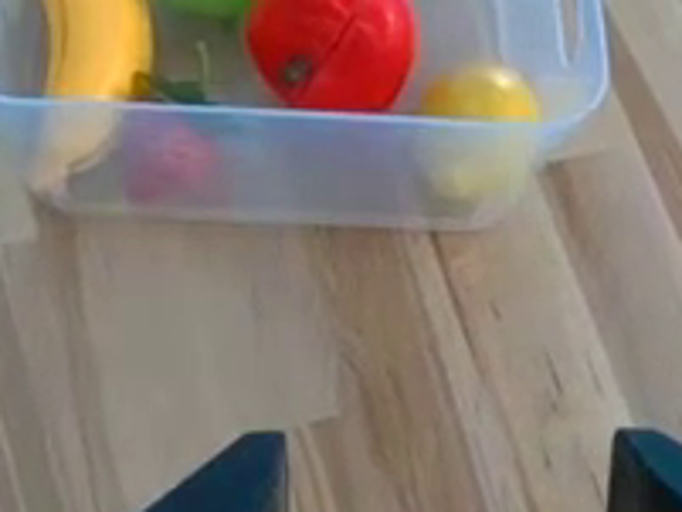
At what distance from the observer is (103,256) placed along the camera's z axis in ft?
1.25

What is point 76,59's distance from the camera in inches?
14.88

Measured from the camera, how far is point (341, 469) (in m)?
0.35

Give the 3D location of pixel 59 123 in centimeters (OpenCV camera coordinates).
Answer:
(-8.1, -3.8, 31.8)

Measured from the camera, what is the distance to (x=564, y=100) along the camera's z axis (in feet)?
1.21

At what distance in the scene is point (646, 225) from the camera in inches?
16.02

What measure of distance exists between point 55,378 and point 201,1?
0.14 m

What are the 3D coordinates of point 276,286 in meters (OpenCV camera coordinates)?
(-0.022, 0.011, 0.381)

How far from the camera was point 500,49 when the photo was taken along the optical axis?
42.8cm

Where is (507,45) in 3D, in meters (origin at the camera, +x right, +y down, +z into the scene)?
(0.064, -0.080, 0.424)

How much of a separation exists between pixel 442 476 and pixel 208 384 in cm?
8.2

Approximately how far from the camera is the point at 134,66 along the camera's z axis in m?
0.38

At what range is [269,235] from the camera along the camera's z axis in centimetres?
38.9

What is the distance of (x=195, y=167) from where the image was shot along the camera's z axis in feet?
1.15

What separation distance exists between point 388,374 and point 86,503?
10.6cm
